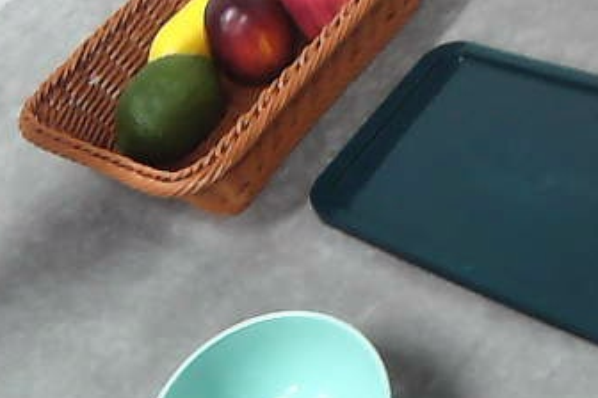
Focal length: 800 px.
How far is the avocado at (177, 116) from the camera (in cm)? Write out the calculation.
True size: about 5.9 cm
Edge pixels: (135, 74), (201, 141)
Apparent size = sqrt((201 - 135)^2 + (141 - 74)^2) = 94 px
Distance = focal length * true size / apparent size = 800 * 5.9 / 94 = 50.2 cm
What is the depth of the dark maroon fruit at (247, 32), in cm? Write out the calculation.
True size: about 5.8 cm
Edge pixels: (214, 56), (284, 7)
Apparent size = sqrt((284 - 214)^2 + (56 - 7)^2) = 85 px
Distance = focal length * true size / apparent size = 800 * 5.8 / 85 = 54.6 cm
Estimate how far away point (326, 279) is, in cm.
47.3
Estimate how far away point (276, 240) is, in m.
0.50
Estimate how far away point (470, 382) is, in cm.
40.7
